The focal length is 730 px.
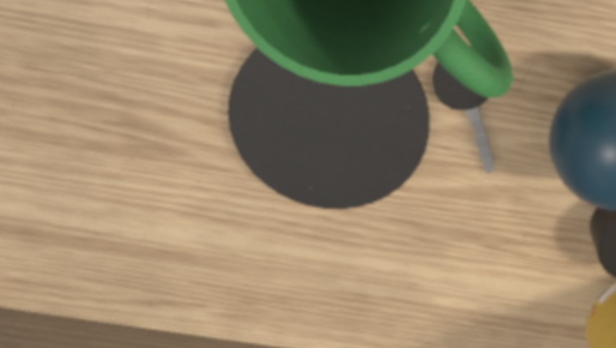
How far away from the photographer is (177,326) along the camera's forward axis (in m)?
0.40

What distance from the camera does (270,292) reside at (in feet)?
1.23

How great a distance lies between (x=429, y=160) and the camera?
0.33m

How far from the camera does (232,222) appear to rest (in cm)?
35.8
